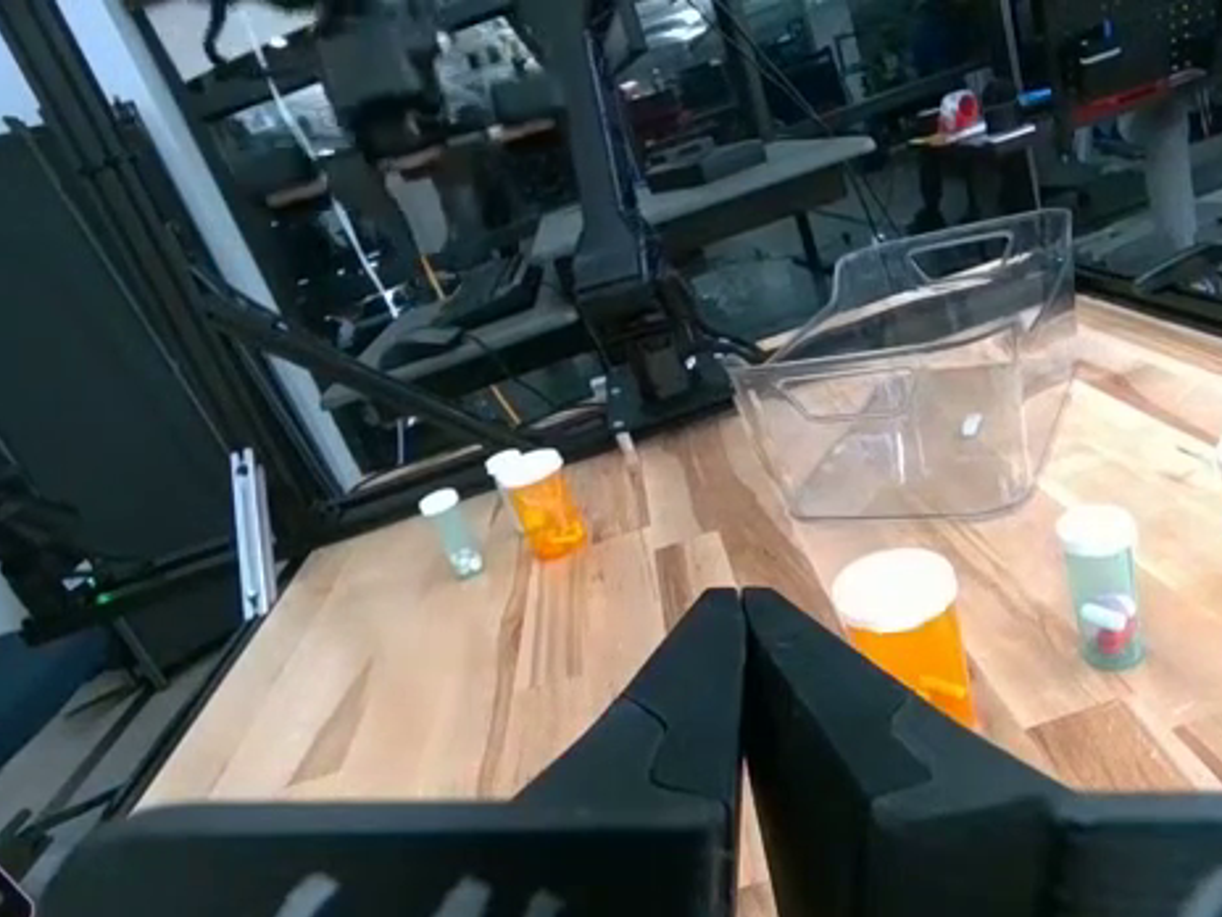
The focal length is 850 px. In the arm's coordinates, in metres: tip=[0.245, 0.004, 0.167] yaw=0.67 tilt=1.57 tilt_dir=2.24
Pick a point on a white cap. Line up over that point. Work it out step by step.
White cap: pixel (894, 588)
Where the gripper would land: below the image
Offset right in the image ≈ 0.040 m
Offset up in the image ≈ 0.188 m
Image right, in the arm's axes = (cos(yaw), sin(yaw)) = (cos(0.67), sin(0.67)) = (0.784, 0.621)
Image up, in the arm's axes = (-sin(yaw), cos(yaw)) = (-0.621, 0.784)
Move = offset right × image right + offset up × image up = 0.040 × (0.784, 0.621) + 0.188 × (-0.621, 0.784) = (-0.085, 0.172) m
Goal = tip + move = (0.245, 0.004) + (-0.085, 0.172) = (0.160, 0.176) m
Length of the move = √((-0.085)² + 0.172²) = 0.192 m
Lined up before moving (within 0.02 m)? 0.192 ≥ 0.02, so no
